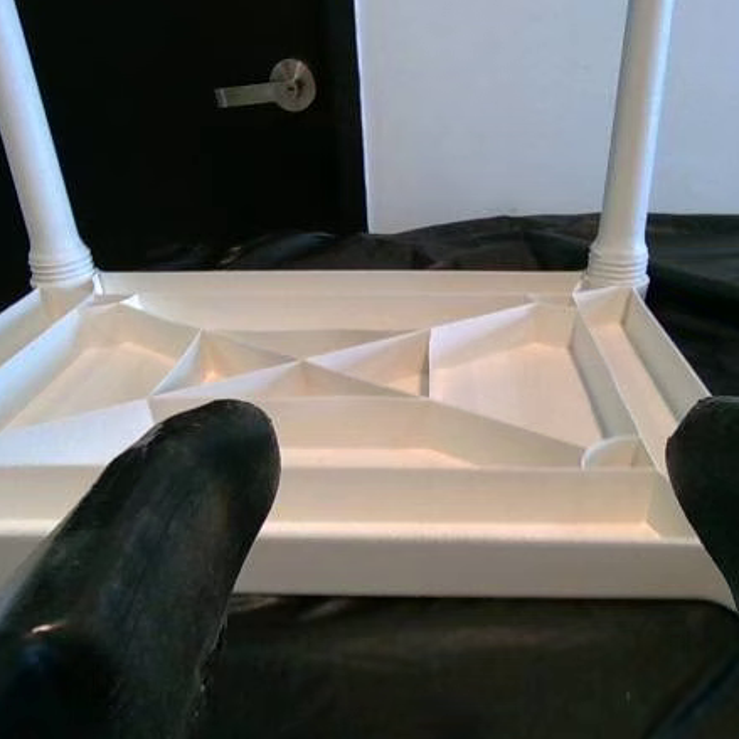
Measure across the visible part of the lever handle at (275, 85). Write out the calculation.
Physical size ≈ 9.5 cm
Endpoints: (229, 85), (315, 85)
Size in the image = 315 - 229 = 86 px
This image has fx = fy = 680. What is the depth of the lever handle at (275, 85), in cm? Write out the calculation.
Distance = focal length * physical size / size in the image = 680 * 9.5 / 86 = 75.1 cm
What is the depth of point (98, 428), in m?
0.35
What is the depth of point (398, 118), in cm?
77.0
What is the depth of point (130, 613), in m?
0.06
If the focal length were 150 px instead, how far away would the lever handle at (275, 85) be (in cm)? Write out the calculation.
Distance = focal length * physical size / size in the image = 150 * 9.5 / 86 = 16.6 cm
